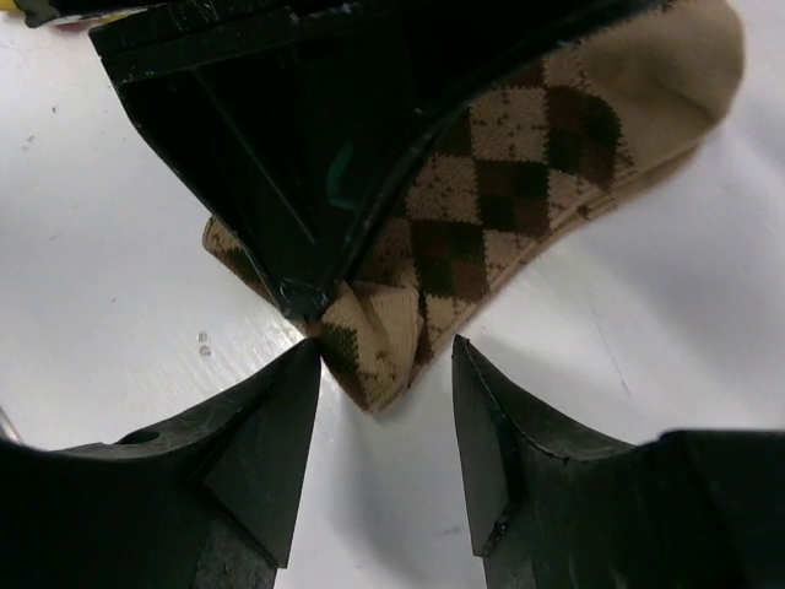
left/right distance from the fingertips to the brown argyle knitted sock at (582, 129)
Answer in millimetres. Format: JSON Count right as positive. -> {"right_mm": 63}
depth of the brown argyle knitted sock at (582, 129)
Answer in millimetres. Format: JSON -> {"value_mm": 155}
